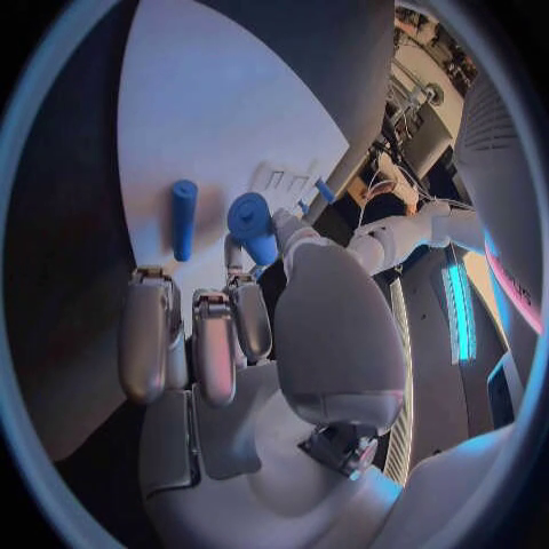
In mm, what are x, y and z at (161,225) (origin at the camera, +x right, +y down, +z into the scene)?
(-70, -25, 85)

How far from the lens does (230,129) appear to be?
3.02 inches

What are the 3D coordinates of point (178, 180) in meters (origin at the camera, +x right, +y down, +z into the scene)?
(-0.053, -0.044, 0.075)

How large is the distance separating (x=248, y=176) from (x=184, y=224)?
6.7 centimetres

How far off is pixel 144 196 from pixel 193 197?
2.8cm

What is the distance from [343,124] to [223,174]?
203 millimetres

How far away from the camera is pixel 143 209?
6.7 cm

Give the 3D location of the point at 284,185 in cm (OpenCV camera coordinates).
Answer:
(1.5, -7.3, 15.0)

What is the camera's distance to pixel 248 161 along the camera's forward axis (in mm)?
109

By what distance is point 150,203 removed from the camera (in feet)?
0.224

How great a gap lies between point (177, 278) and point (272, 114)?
0.463 feet

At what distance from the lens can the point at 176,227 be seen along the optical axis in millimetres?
82

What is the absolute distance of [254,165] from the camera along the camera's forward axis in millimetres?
116

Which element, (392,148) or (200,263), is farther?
(392,148)

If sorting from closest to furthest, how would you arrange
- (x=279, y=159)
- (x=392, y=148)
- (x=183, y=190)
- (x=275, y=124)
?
(x=183, y=190)
(x=275, y=124)
(x=279, y=159)
(x=392, y=148)

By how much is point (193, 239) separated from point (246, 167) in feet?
0.213

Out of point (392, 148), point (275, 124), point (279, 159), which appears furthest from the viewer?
point (392, 148)

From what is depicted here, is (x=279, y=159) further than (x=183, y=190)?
Yes

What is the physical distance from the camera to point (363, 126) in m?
0.245

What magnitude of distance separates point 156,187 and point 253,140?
7.0 cm

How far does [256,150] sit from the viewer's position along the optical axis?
4.16 inches

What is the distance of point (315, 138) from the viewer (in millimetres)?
152

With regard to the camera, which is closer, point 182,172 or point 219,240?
point 182,172
